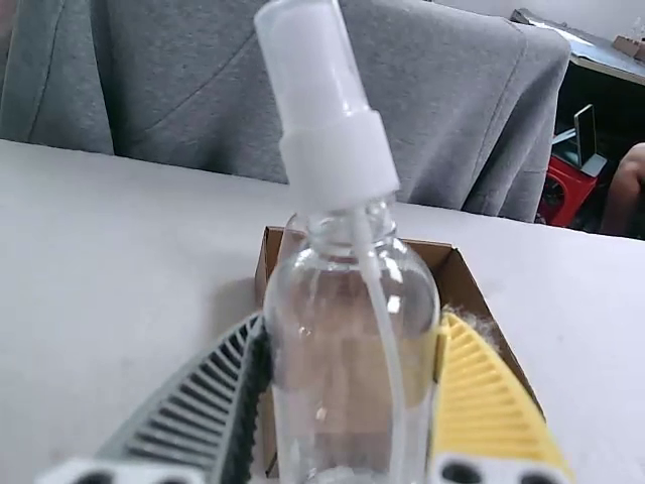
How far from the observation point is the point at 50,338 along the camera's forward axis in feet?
0.931

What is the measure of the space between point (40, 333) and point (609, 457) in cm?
39.6

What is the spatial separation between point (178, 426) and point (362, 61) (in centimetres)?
42.9

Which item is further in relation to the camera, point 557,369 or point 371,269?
point 557,369

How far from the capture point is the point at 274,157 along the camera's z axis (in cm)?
50.7

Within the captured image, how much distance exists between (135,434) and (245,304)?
26.1cm

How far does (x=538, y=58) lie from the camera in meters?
0.459

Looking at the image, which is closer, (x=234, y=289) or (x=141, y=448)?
(x=141, y=448)

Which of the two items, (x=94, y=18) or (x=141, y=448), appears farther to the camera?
(x=94, y=18)

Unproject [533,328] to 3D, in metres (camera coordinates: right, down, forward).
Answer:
(0.191, 0.074, 0.414)

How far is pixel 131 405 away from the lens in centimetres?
26.1

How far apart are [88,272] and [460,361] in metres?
0.309

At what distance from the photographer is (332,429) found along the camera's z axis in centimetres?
11.9

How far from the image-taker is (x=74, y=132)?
47.5 centimetres

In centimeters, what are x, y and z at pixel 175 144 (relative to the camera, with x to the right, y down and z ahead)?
(-16.0, -11.1, 49.6)

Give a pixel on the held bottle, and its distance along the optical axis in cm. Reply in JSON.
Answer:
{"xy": [348, 344], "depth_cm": 10.6}

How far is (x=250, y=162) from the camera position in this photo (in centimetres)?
51.4

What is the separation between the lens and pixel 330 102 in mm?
94
